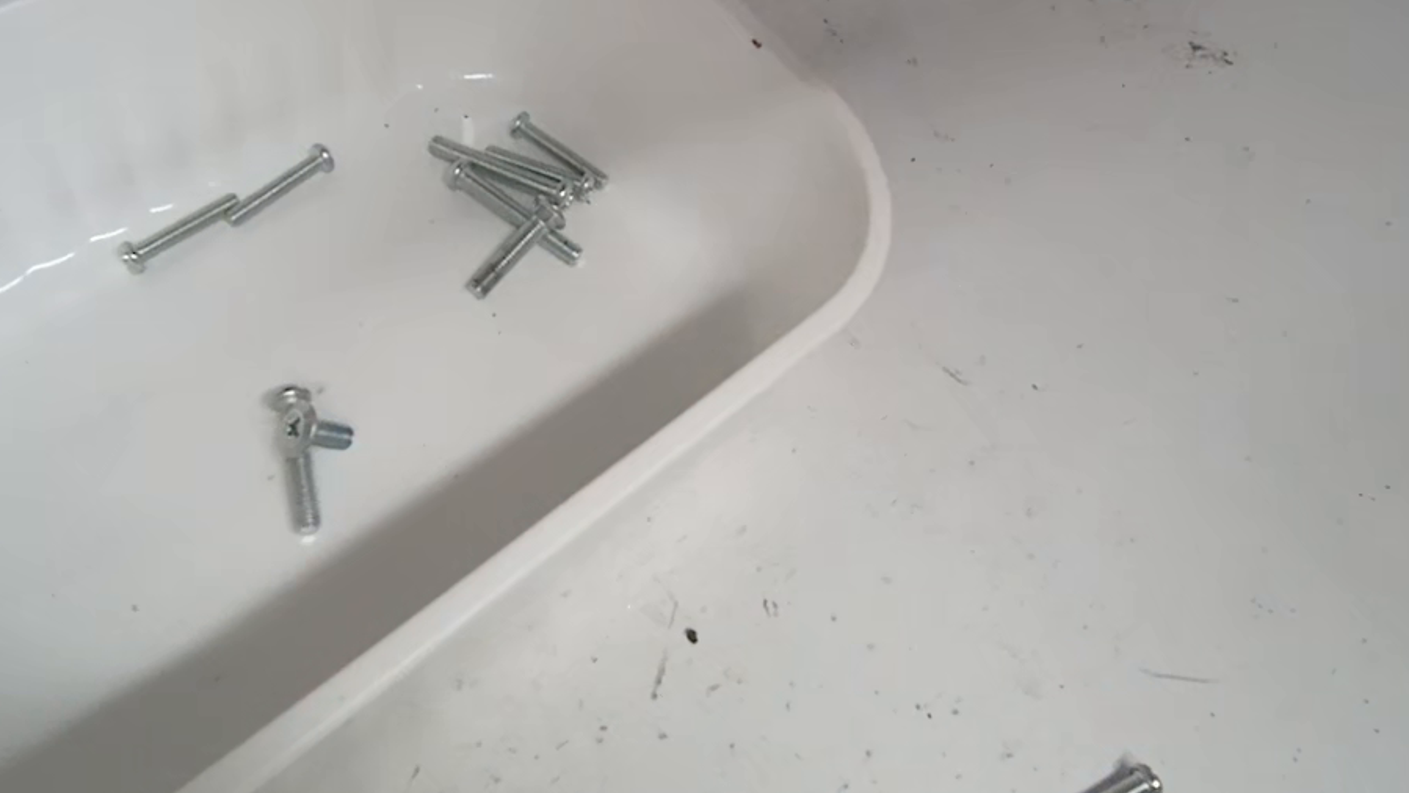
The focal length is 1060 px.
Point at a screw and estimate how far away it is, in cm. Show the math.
Position in the image: (224, 201)
Edges: (124, 261), (236, 205)
Size in the image = sqrt((236 - 124)^2 + (261 - 205)^2) = 125 px
Actual size: about 3.1 cm
Depth = focal length * actual size / size in the image = 1060 * 3.1 / 125 = 26.3 cm
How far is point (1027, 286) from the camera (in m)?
0.324
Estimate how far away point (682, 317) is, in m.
0.293
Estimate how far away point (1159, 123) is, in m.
0.378
